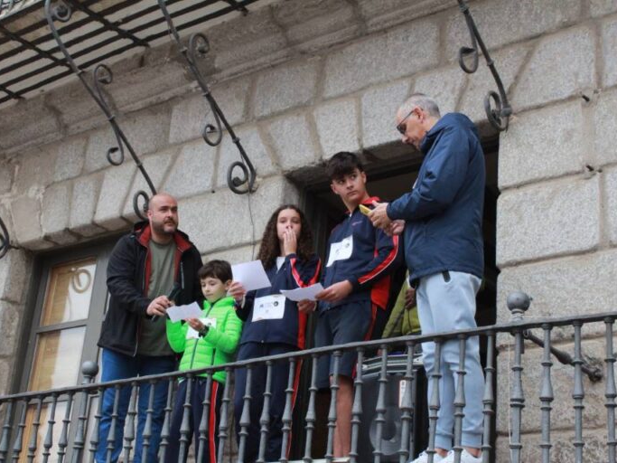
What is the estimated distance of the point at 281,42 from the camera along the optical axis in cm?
1236

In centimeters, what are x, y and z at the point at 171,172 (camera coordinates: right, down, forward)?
(-89, -38, 1288)

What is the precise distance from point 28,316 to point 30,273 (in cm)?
34

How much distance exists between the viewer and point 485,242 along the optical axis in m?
13.9

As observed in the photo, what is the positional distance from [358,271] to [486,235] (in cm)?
438

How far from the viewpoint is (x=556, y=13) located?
34.9ft

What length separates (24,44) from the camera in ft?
42.2

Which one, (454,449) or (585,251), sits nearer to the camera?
(454,449)

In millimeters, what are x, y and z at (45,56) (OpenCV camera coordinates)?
(-1735, -1154, 13124)

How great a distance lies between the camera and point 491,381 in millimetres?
7826

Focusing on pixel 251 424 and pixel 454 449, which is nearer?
pixel 454 449

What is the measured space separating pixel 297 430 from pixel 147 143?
9.47 feet

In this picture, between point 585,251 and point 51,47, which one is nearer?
point 585,251

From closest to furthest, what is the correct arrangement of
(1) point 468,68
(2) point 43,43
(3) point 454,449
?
1. (3) point 454,449
2. (1) point 468,68
3. (2) point 43,43

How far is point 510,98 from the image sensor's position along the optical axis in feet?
34.8

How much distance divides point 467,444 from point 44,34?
552cm

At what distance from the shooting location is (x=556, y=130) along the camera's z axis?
10204 millimetres

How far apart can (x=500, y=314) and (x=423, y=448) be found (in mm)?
856

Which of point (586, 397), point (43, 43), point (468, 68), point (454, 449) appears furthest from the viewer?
point (43, 43)

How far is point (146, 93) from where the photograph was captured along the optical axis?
13352 millimetres

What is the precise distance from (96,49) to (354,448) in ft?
18.1

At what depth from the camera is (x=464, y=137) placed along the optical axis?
8926 mm

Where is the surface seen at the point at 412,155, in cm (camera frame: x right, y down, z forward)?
(60, -44, 1148)
